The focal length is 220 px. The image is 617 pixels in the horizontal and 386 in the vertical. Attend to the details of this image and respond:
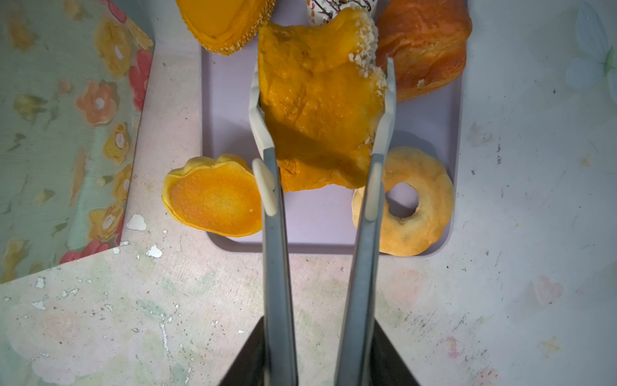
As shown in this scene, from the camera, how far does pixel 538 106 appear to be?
0.800 feet

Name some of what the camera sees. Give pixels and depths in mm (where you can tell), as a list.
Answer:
- small bun (214, 200): 188 mm
- lavender tray (320, 234): 244 mm
- croissant (424, 44): 195 mm
- thick loaf (317, 100): 120 mm
- long oval loaf (224, 20): 177 mm
- ring doughnut (428, 206)

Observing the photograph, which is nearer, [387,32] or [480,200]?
[387,32]

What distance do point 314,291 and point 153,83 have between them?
27.4 centimetres

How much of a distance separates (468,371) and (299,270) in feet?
0.792

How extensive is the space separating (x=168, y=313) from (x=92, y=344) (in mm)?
94

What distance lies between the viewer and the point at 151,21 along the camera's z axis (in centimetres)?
22.4

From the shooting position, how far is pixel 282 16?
0.223 metres

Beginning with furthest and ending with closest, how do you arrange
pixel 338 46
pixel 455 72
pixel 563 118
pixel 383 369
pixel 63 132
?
pixel 563 118 → pixel 455 72 → pixel 63 132 → pixel 338 46 → pixel 383 369

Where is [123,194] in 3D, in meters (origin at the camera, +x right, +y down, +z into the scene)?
(-0.202, -0.008, 0.229)

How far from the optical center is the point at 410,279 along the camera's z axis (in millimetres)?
256

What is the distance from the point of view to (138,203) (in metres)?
0.239

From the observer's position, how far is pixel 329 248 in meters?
0.245

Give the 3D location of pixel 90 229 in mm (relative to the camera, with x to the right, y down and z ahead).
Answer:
(-208, 24, 202)

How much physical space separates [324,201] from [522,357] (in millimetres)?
307

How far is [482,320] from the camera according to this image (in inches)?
10.36

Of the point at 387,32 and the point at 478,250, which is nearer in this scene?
the point at 387,32

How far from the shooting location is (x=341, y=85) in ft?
0.400
